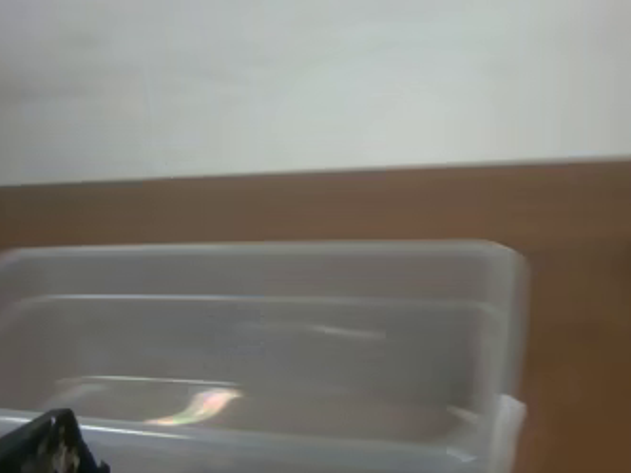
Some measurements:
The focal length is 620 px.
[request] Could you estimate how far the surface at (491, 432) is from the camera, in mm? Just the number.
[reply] 200
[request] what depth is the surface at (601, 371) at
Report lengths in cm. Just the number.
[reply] 33.4
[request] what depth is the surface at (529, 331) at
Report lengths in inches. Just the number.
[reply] 14.8
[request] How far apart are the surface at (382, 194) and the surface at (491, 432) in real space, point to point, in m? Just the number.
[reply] 0.410
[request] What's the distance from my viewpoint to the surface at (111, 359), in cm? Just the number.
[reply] 41.6
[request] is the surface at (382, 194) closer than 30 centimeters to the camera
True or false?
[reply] false
